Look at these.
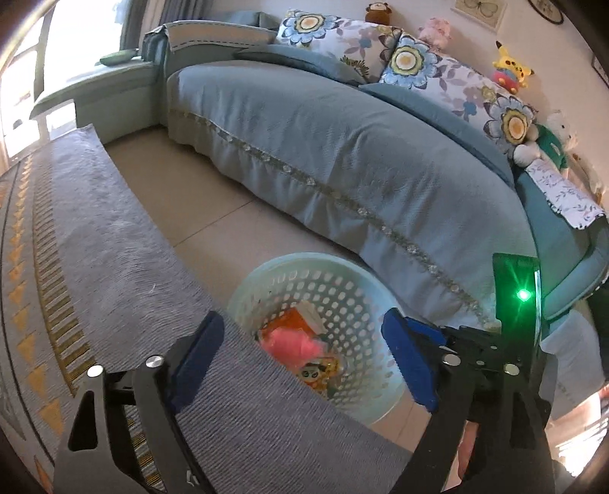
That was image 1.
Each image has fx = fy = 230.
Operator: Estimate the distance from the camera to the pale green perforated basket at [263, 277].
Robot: 32.8 cm.
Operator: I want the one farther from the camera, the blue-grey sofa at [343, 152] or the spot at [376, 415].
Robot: The blue-grey sofa at [343, 152].
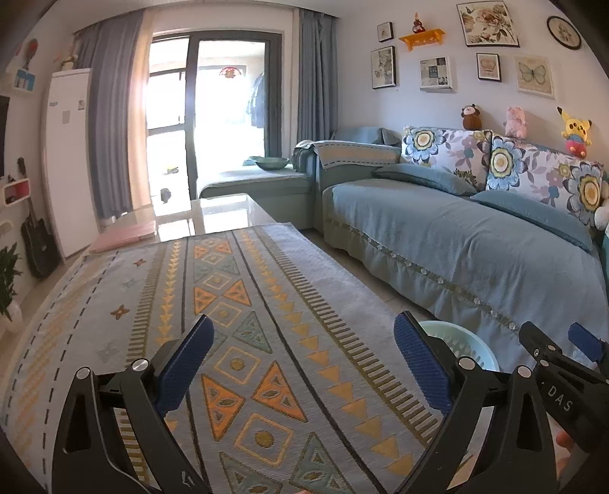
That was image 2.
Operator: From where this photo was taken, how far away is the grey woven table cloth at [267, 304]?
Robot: 35.1 cm.
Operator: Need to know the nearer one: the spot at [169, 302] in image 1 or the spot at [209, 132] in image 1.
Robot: The spot at [169, 302] in image 1.
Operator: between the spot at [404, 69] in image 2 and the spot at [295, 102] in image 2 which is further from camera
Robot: The spot at [295, 102] in image 2.
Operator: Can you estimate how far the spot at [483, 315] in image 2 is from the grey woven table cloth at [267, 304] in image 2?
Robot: 72.2 cm.
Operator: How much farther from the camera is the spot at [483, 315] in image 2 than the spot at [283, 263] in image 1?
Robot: 25.5 cm.
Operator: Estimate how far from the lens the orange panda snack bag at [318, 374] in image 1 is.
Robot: 36.5 cm.
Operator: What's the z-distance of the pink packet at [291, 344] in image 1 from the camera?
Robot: 38.5 cm.
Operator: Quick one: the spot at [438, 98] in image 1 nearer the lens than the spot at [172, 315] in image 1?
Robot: No.
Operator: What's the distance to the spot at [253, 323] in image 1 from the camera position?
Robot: 38.0 cm.
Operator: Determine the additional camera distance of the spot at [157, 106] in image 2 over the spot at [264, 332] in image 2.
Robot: 151.3 cm.
